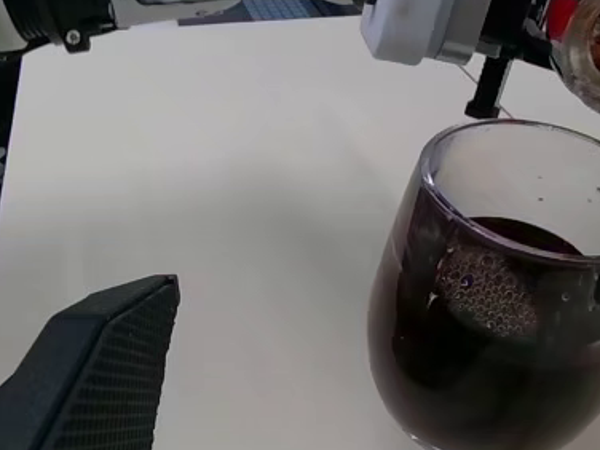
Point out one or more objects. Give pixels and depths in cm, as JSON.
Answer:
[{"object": "drink", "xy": [492, 331], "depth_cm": 16.4}]

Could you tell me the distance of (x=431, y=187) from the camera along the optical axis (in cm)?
17.0

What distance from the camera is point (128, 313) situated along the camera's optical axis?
3.22 inches

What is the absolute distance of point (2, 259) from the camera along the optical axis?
1.341 ft

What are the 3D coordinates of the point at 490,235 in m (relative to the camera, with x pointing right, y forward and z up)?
(0.048, 0.157, -0.003)

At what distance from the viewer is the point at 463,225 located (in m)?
0.160

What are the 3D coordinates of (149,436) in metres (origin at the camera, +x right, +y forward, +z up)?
(-0.021, 0.089, -0.030)

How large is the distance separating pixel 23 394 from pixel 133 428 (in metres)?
0.019

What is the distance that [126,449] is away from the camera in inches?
3.08

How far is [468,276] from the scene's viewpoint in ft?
0.537

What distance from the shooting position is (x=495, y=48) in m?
0.217

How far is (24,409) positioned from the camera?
6.4 cm
